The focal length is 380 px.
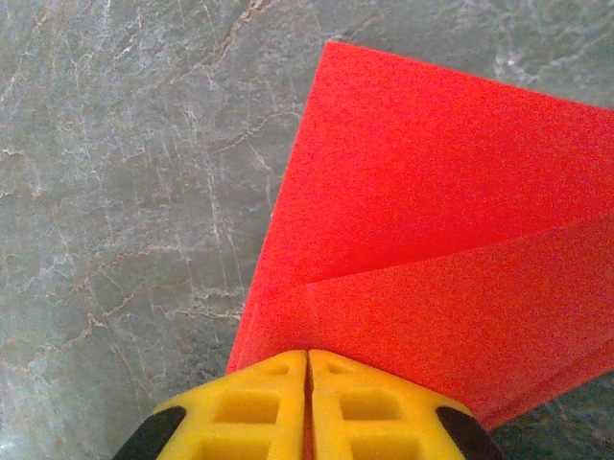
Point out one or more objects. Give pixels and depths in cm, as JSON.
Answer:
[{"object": "red paper plane", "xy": [432, 220], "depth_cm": 7.2}]

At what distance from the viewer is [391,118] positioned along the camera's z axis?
74 mm

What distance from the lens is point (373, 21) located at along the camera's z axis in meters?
0.08

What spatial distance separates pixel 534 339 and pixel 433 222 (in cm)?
2.6

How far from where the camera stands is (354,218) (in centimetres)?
8.1

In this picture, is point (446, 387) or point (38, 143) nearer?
point (446, 387)

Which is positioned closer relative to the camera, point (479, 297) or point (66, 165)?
point (479, 297)

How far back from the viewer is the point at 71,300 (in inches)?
6.38

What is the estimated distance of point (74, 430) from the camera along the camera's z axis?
174 millimetres

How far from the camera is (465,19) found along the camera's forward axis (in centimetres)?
6.7

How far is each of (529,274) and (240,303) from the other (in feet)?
0.24

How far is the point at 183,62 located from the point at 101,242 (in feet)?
0.26

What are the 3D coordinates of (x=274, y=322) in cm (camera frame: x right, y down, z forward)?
(-0.9, 2.4, 9.3)

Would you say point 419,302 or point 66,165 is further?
point 66,165

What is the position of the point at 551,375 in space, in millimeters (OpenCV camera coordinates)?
(40, 25, 62)

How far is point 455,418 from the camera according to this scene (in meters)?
0.06

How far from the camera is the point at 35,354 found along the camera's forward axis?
19.0cm

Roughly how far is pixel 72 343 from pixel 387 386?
156 mm
